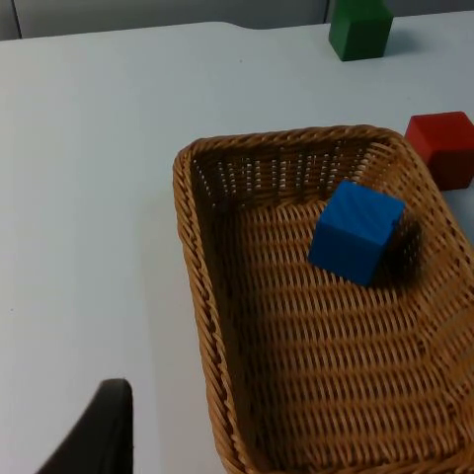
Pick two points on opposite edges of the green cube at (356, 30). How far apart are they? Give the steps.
True size: about 6.5 cm
Endpoints: (330, 30), (389, 30)
Size in the image = 389 - 330 = 59 px
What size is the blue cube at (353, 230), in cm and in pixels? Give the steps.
True size: about 6.9 cm
Endpoints: (334, 273), (372, 190)
Size in the image = sqrt((372 - 334)^2 + (273 - 190)^2) = 91 px
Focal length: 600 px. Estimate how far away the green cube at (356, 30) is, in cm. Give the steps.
Depth = focal length * true size / size in the image = 600 * 6.5 / 59 = 66.1 cm
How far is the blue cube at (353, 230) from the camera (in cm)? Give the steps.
Depth = focal length * true size / size in the image = 600 * 6.9 / 91 = 45.5 cm
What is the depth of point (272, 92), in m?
0.662
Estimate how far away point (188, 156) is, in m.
0.489
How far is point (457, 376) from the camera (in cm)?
40.9
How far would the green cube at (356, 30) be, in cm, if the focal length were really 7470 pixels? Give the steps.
Depth = focal length * true size / size in the image = 7470 * 6.5 / 59 = 823.0 cm
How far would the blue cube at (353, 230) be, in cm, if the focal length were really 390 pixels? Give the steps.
Depth = focal length * true size / size in the image = 390 * 6.9 / 91 = 29.6 cm
